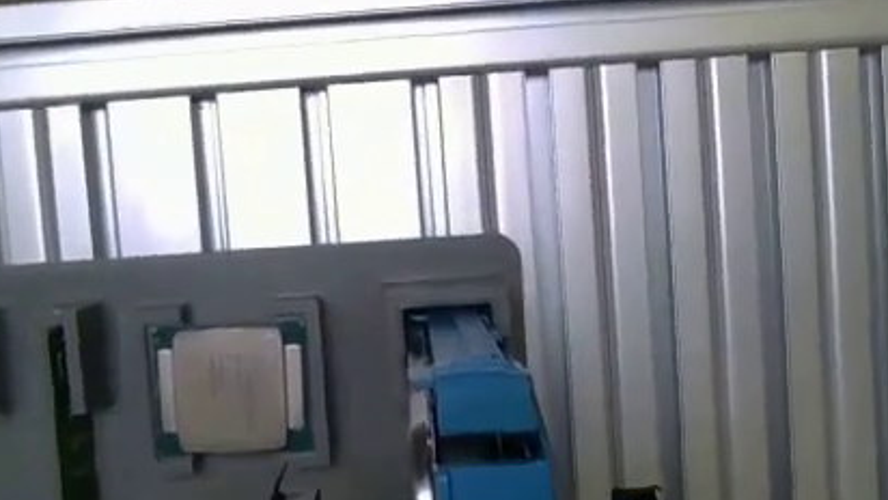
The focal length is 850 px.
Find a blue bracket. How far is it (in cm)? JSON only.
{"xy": [492, 473], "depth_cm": 14.8}
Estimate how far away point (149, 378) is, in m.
0.291
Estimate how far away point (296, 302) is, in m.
0.290
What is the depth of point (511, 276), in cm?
29.8
